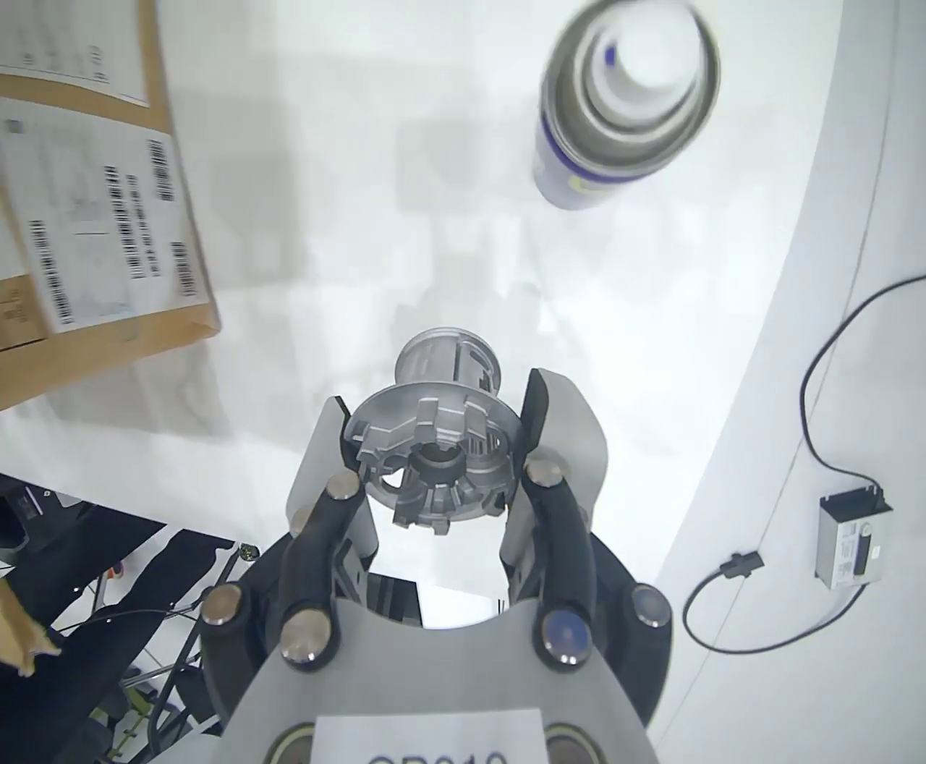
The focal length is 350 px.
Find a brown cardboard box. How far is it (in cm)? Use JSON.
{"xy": [101, 266], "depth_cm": 16.4}
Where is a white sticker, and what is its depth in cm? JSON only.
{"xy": [95, 189], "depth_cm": 15.7}
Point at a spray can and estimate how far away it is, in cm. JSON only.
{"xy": [631, 80], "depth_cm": 7.4}
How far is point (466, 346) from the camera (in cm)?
12.5
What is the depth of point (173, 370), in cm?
27.1
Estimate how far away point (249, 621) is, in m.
0.07
